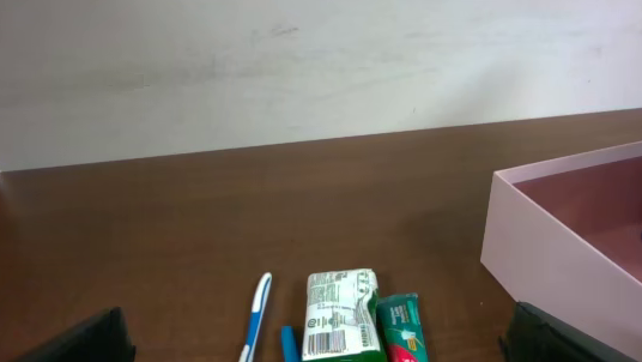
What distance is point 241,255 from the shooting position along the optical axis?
0.39 m

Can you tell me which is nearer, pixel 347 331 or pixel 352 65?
pixel 347 331

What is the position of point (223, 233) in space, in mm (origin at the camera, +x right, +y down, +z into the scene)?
(-108, 58, 428)

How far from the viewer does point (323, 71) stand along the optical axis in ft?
1.88

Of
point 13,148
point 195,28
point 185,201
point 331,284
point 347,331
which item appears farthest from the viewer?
point 13,148

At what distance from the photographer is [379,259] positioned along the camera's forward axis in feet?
1.20

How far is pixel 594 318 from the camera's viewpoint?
22.8 cm

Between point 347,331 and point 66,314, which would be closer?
point 347,331

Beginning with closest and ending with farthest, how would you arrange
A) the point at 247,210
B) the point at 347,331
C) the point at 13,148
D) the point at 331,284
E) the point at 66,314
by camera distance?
1. the point at 347,331
2. the point at 331,284
3. the point at 66,314
4. the point at 247,210
5. the point at 13,148

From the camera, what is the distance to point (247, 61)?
56.3 centimetres

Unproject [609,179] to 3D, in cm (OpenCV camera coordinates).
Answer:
(24.6, -0.1, 33.0)

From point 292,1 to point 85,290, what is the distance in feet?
1.39

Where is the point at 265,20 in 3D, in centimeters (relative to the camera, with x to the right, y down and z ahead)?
(-7.7, -22.0, 53.8)

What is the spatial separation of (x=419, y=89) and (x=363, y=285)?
38.2 centimetres

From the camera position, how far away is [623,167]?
0.33 metres

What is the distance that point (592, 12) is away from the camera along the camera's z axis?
0.54 metres

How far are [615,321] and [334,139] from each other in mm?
454

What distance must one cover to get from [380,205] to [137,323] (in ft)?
0.89

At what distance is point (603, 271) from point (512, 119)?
44.9 cm

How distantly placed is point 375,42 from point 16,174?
606 millimetres

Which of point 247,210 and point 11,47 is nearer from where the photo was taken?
point 247,210

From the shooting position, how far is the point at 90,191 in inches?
21.58

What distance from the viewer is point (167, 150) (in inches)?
24.71
